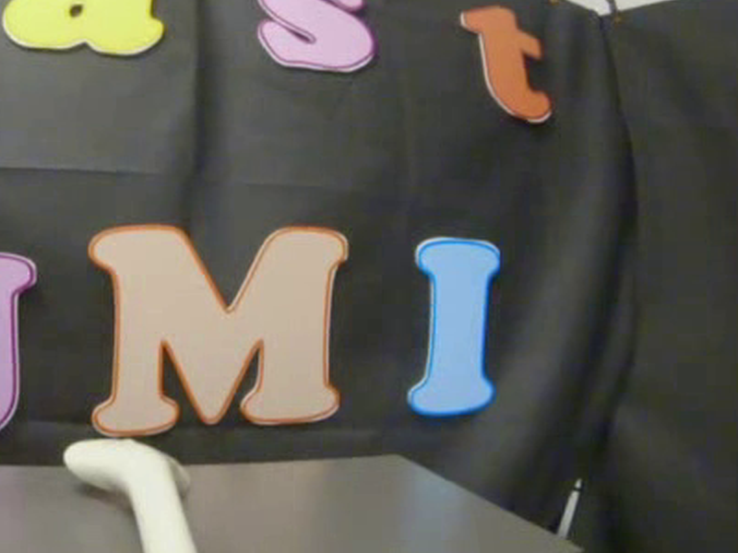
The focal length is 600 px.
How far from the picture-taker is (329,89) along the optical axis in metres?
0.84

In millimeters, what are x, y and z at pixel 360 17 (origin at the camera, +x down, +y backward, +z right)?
(-475, -881, 29)

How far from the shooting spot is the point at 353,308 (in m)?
0.83

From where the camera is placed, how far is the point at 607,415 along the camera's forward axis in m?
1.04

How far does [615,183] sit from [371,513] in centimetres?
85.5

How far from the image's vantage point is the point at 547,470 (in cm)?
97.7

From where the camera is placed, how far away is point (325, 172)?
825 millimetres

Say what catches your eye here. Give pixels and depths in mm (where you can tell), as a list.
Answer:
- grey table (357,533): 439 mm
- steamer (144,505)

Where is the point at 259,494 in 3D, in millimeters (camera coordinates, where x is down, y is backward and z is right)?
(236, -523, -95)

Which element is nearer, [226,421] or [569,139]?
[226,421]

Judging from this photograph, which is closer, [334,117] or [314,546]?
[314,546]

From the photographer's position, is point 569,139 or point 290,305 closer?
point 290,305

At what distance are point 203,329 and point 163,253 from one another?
0.12 m

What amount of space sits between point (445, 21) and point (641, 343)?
72.5 centimetres

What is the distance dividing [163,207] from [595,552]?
1028 mm

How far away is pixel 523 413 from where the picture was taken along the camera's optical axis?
3.076 feet

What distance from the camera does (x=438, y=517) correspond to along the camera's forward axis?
487 mm

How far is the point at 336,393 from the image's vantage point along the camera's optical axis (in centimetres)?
82.1
